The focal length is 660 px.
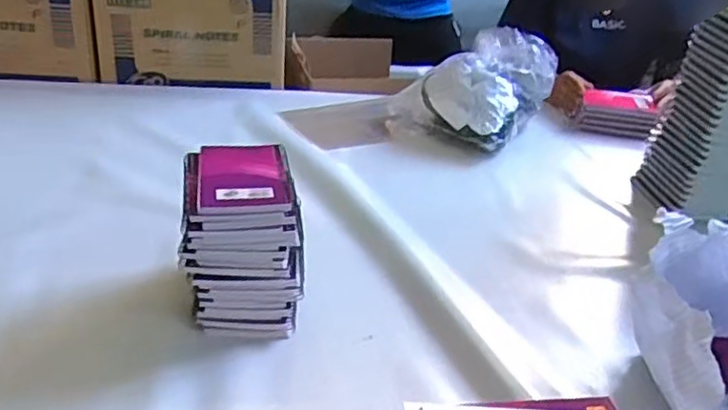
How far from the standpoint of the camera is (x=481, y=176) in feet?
3.39

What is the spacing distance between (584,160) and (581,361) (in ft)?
1.89

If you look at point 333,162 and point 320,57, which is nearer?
point 333,162

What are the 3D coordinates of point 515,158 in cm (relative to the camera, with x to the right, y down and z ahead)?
(25.5, -7.8, 110.1)

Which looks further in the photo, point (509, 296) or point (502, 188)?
point (502, 188)

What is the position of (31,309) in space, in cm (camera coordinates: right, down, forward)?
(-32.5, 10.2, 64.2)

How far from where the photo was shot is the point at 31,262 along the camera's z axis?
704 millimetres

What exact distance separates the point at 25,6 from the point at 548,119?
989 mm

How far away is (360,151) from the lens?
107.1cm

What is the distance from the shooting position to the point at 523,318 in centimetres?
71.2

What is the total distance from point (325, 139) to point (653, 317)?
0.73m

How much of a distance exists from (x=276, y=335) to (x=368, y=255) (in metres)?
0.17

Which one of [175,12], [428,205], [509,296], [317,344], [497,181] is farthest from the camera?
[175,12]

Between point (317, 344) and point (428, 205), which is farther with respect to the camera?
point (428, 205)

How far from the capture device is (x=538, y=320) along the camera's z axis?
2.307 ft

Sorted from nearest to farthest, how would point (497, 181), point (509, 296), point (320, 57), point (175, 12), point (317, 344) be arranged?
1. point (317, 344)
2. point (509, 296)
3. point (497, 181)
4. point (175, 12)
5. point (320, 57)

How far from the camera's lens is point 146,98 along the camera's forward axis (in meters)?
1.20

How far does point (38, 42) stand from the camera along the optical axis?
47.62 inches

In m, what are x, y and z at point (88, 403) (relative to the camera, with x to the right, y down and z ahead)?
(-0.229, 0.165, 0.544)

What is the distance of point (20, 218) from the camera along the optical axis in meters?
0.78

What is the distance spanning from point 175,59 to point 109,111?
19.0 centimetres

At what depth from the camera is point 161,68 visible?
1253 millimetres

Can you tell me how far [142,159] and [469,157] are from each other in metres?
0.52
